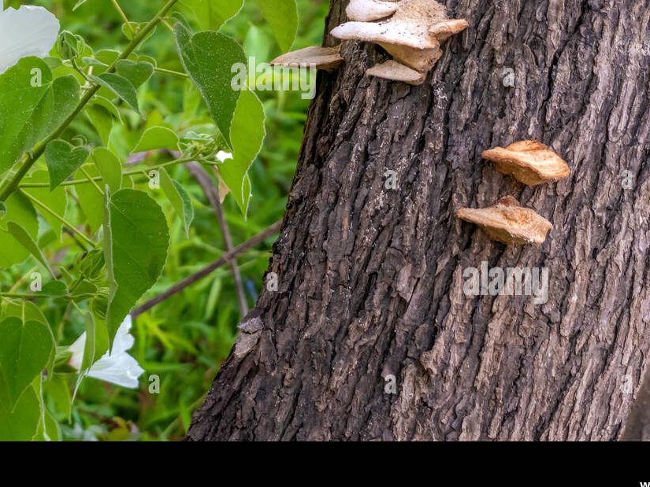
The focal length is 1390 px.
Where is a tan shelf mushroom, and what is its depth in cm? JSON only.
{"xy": [406, 35], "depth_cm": 90.9}
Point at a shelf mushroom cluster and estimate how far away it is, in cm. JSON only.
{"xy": [390, 6], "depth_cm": 92.5}
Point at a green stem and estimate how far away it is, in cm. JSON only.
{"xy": [17, 177], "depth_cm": 91.6}
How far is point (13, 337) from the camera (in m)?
0.909
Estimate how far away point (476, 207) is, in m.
0.898
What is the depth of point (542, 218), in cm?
89.0
